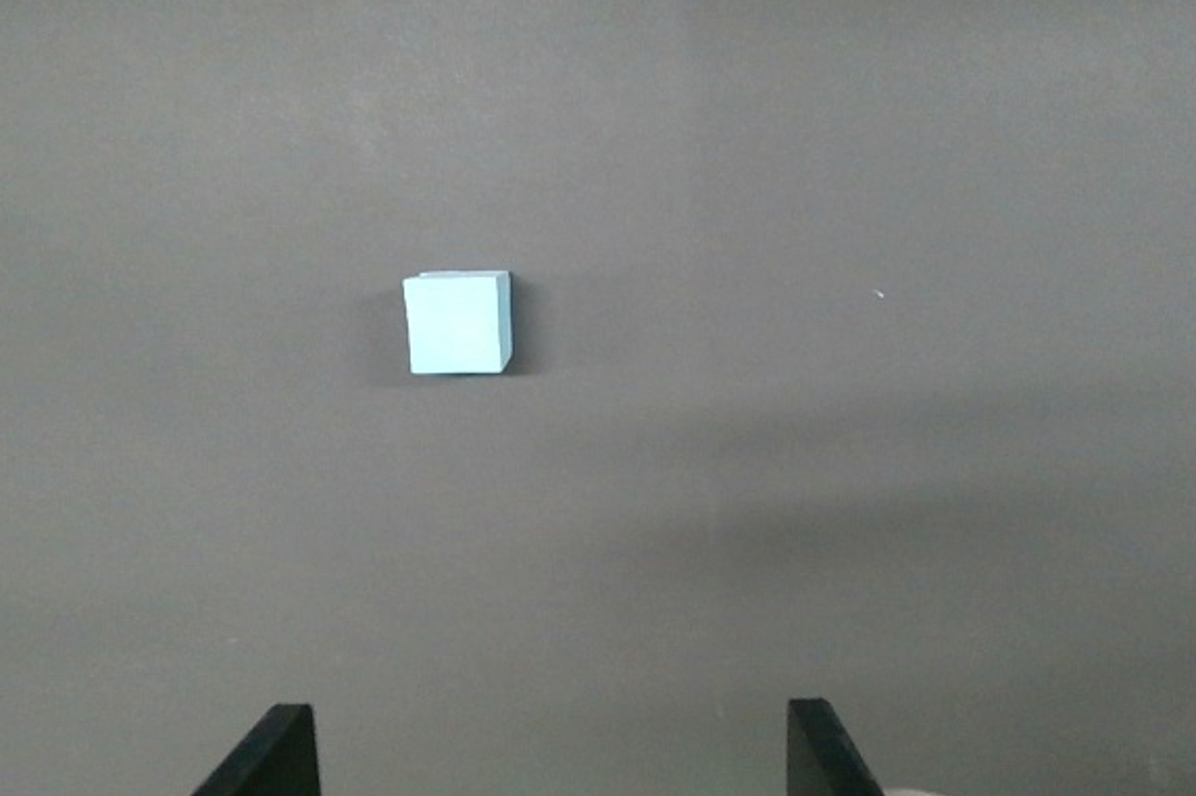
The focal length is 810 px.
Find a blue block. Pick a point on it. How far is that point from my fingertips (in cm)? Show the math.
Where the fingertips would meet: pixel (555, 754), depth ≈ 16.4 cm
Blue block: pixel (459, 309), depth ≈ 50.0 cm
Forward = object depth - fingertip depth = 50.0 - 16.4 = 33.6 cm
Right of the fingertips ≈ -8.1 cm
Down from the fingertips ≈ -14.8 cm
Distance = √(forward² + right² + down²) = √(33.6² + (-8.1)² + (-14.8)²) = 37.6 cm
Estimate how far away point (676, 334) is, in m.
0.57
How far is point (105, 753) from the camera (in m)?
0.66
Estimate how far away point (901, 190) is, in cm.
54.2
